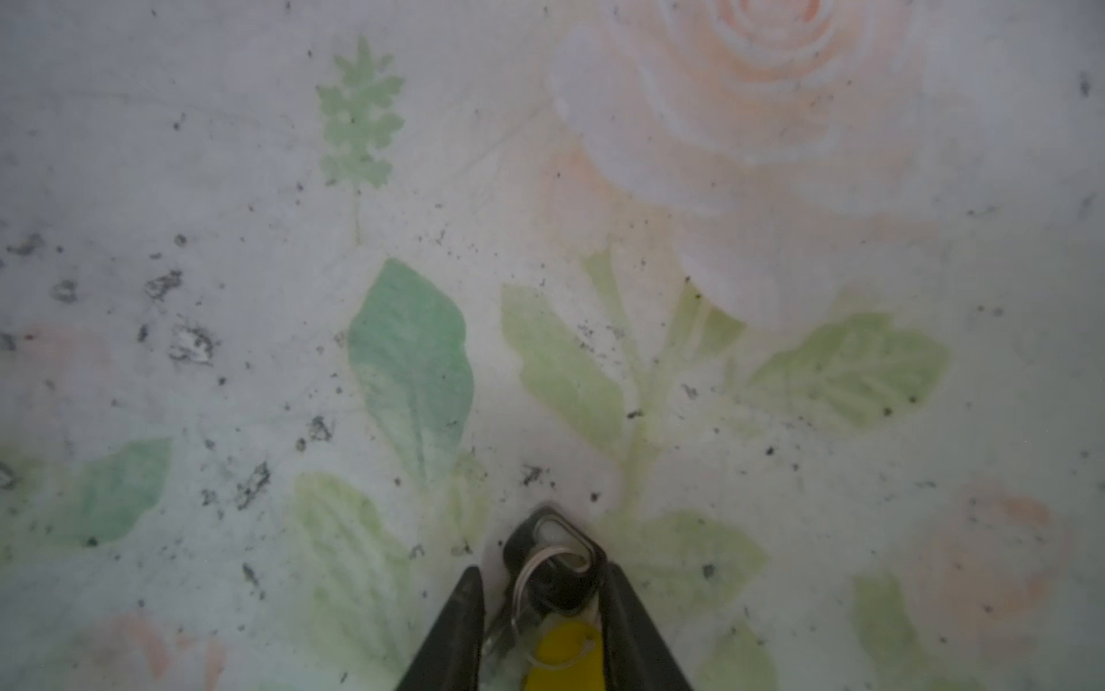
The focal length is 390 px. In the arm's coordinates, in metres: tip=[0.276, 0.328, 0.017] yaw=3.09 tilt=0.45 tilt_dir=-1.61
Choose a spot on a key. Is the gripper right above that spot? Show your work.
Key: at (556, 574)
Spot straight below the gripper: (536, 577)
Offset right in the picture ~ 0.005 m
Offset up in the picture ~ 0.000 m
Picture right, in the arm's axes = (cos(yaw), sin(yaw)) = (cos(3.09), sin(3.09)) = (-0.999, 0.052)
Picture up, in the arm's axes = (-sin(yaw), cos(yaw)) = (-0.052, -0.999)
Move = offset right * picture right + offset up * picture up = 0.005 * (-0.999, 0.052) + 0.000 * (-0.052, -0.999) = (-0.005, 0.000) m
Goal = tip + move = (0.276, 0.328) + (-0.005, 0.000) = (0.271, 0.328) m
Length of the move = sqrt((-0.005)**2 + 0.000**2) = 0.005 m
Lined up (within 0.02 m)? 0.005 < 0.02, so yes
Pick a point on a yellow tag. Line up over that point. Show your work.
Yellow tag: at (561, 649)
Spot straight below the gripper: (536, 577)
Offset right in the picture ~ 0.007 m
Offset up in the picture ~ -0.018 m
Picture right, in the arm's axes = (cos(yaw), sin(yaw)) = (cos(3.09), sin(3.09)) = (-0.999, 0.052)
Picture up, in the arm's axes = (-sin(yaw), cos(yaw)) = (-0.052, -0.999)
Move = offset right * picture right + offset up * picture up = 0.007 * (-0.999, 0.052) + (-0.018) * (-0.052, -0.999) = (-0.006, 0.018) m
Goal = tip + move = (0.276, 0.328) + (-0.006, 0.018) = (0.270, 0.346) m
Length of the move = sqrt((-0.006)**2 + 0.018**2) = 0.019 m
Lined up already (within 0.02 m)? 0.019 < 0.02, so yes
